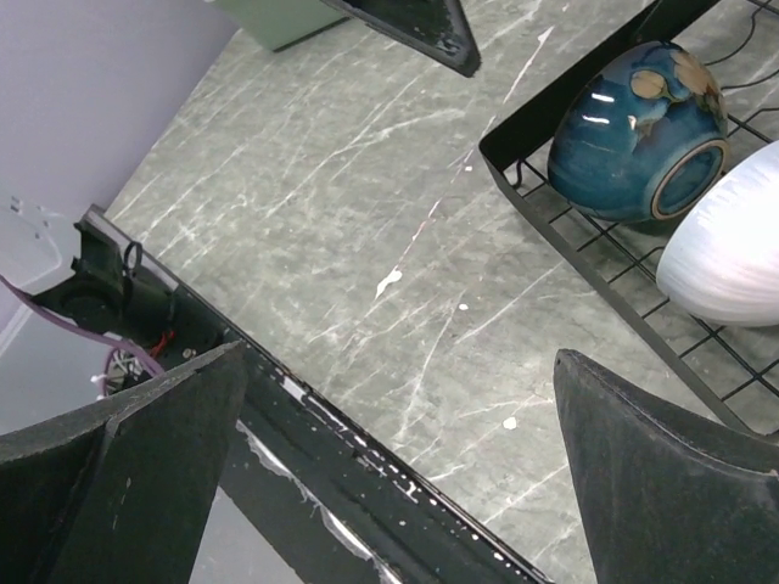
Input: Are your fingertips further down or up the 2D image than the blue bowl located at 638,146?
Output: Down
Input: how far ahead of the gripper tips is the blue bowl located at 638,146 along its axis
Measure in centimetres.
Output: Approximately 18.6 centimetres
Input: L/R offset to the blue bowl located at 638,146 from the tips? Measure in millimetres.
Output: 137 millimetres to the right
